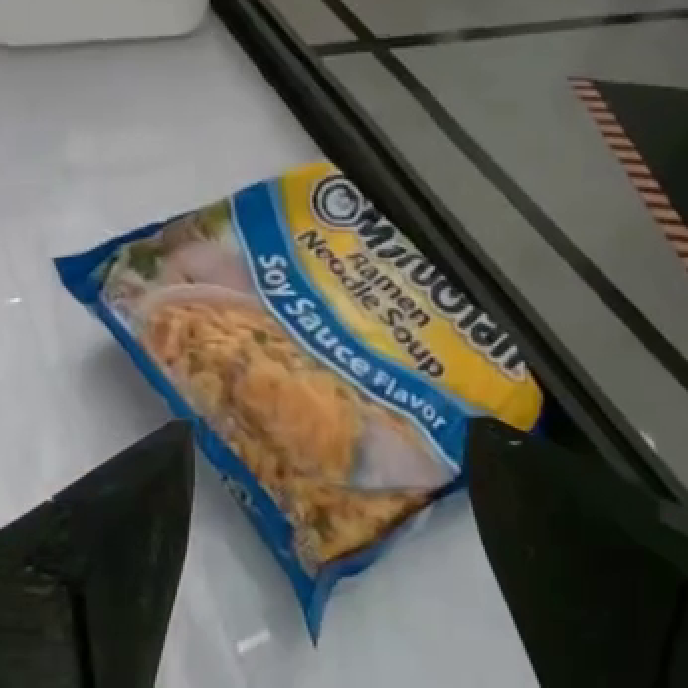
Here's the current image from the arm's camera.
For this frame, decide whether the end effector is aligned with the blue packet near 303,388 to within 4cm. yes
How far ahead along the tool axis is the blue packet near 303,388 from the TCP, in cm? 7.1cm
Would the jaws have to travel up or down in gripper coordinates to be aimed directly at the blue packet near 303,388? down
